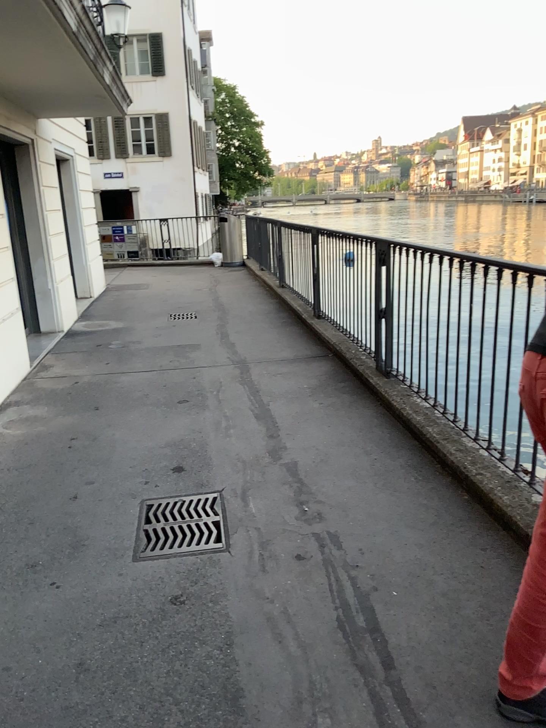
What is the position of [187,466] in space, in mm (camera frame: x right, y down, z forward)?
(-494, 597, 3457)

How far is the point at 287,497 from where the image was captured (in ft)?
10.0

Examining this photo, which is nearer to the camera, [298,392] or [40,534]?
[40,534]

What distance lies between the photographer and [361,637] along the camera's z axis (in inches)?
81.2

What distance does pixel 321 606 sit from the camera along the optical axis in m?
2.23

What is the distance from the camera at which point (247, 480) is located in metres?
3.26

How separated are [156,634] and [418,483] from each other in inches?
62.1

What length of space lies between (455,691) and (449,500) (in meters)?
1.21

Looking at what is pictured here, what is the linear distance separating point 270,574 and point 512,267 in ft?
5.59

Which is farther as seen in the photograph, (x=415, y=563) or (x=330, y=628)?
(x=415, y=563)

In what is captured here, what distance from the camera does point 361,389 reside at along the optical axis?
4738mm

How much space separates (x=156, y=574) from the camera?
2.48 m

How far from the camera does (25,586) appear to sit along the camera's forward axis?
2.42 meters

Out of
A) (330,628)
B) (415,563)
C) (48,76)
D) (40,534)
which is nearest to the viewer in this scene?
(330,628)

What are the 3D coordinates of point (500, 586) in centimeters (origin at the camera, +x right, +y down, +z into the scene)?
(86, 85, 229)

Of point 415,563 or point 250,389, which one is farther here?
point 250,389

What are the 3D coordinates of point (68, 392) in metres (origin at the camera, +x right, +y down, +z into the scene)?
(-1.64, 0.24, 4.82)

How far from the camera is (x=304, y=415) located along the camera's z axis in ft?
13.6

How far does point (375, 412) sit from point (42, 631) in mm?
2643

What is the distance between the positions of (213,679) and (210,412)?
245cm

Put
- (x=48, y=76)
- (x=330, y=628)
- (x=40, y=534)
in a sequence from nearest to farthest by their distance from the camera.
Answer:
1. (x=330, y=628)
2. (x=40, y=534)
3. (x=48, y=76)

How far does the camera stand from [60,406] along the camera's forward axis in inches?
177

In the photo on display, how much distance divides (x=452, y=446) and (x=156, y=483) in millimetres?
1595
